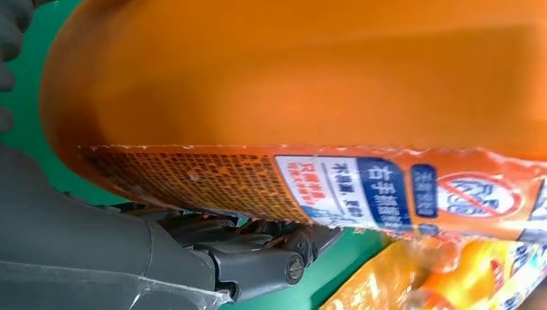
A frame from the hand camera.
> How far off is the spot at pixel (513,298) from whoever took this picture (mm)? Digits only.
477
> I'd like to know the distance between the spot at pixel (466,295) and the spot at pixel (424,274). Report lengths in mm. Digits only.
47
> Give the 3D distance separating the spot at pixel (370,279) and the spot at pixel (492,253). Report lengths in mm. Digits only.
145
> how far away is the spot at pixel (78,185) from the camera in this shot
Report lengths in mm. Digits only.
206
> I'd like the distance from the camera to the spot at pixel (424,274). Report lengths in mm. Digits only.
443
